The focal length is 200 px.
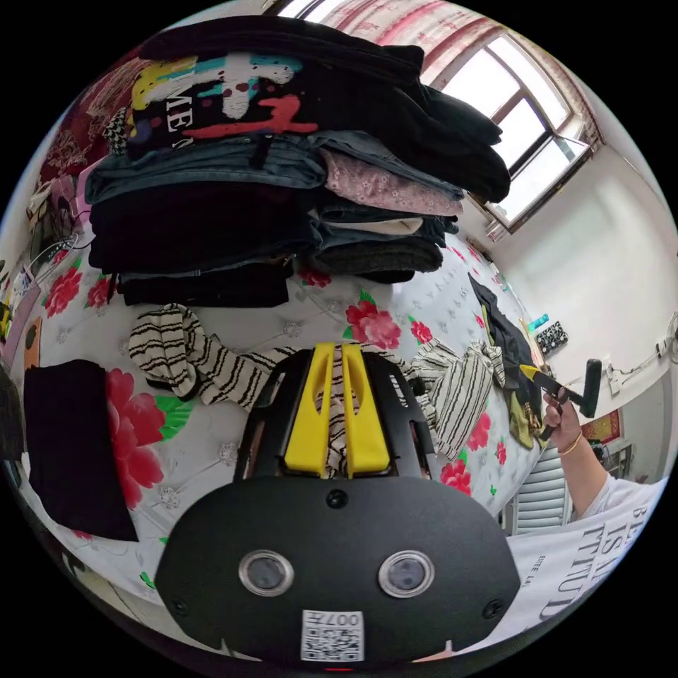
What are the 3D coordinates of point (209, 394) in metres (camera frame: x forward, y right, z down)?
(0.221, -0.171, 0.065)

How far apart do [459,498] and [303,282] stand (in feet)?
1.310

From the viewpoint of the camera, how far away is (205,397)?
0.718ft

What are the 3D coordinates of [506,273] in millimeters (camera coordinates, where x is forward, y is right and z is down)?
(1499, 1662, -705)

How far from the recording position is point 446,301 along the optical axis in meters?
0.627

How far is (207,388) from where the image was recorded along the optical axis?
0.729ft

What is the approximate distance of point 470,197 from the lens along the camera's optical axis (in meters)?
1.132

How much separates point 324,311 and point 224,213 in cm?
23.8

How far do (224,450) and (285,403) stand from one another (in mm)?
203

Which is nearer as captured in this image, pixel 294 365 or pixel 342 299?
pixel 294 365

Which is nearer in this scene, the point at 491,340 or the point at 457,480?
the point at 457,480

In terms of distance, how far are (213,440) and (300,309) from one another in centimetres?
25.2

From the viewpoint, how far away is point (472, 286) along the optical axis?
0.866 meters

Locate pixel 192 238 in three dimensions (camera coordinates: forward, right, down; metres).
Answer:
(0.181, -0.180, -0.128)

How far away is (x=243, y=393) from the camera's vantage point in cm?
23.6

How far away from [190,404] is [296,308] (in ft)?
0.765

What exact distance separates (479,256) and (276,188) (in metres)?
1.880

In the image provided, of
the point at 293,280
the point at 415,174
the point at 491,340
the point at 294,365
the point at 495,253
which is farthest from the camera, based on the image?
the point at 495,253

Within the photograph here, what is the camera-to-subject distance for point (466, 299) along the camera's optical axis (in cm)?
73.4

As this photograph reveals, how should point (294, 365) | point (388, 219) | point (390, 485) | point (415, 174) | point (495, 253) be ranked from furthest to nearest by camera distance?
point (495, 253) → point (388, 219) → point (415, 174) → point (294, 365) → point (390, 485)

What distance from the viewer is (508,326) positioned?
0.762 meters

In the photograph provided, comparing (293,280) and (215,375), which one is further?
(293,280)

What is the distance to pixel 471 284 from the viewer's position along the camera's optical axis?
2.858ft
